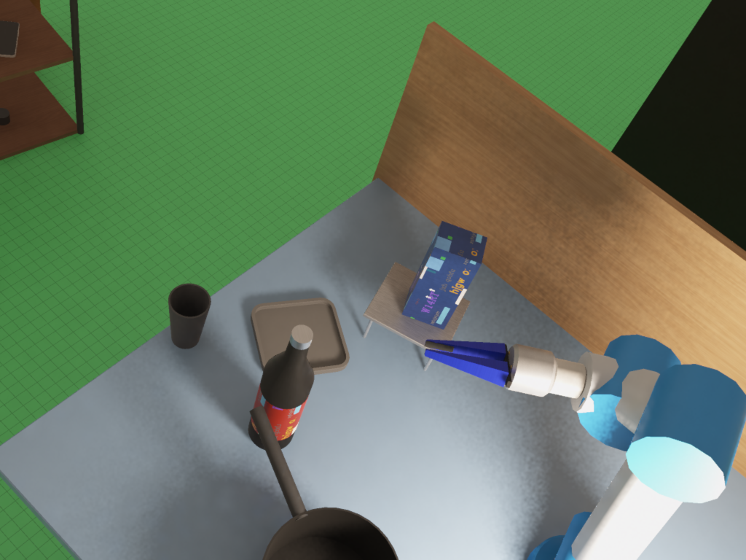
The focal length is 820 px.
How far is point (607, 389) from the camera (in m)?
1.073
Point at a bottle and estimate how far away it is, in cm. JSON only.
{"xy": [285, 388], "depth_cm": 118.7}
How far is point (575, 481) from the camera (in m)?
1.445
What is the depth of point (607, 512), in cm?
109.3
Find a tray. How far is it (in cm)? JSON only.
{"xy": [292, 313], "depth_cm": 150.3}
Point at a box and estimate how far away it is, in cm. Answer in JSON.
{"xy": [444, 275], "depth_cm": 135.4}
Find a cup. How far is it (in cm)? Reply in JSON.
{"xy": [188, 305], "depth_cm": 139.4}
